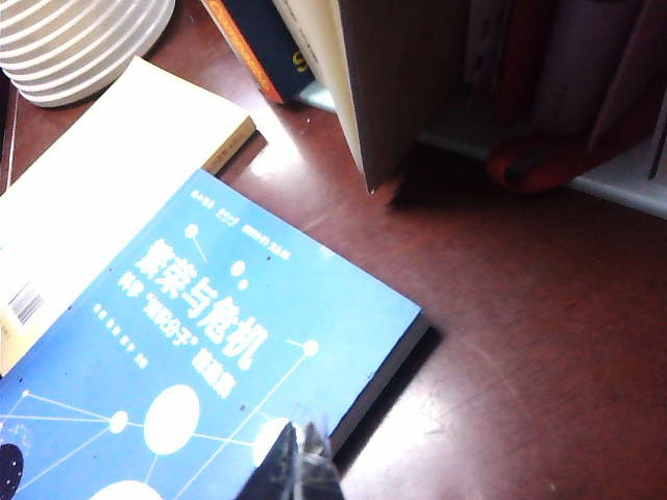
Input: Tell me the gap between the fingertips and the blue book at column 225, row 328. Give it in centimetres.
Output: My estimate: 12.9 centimetres.
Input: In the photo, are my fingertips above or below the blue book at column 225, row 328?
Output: In the photo, the fingertips are below the blue book at column 225, row 328.
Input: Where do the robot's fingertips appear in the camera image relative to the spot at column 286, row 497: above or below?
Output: The robot's fingertips appear above the spot at column 286, row 497 in the camera image.
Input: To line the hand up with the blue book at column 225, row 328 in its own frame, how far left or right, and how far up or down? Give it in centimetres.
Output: Shift 4.5 centimetres left and 6.3 centimetres down.
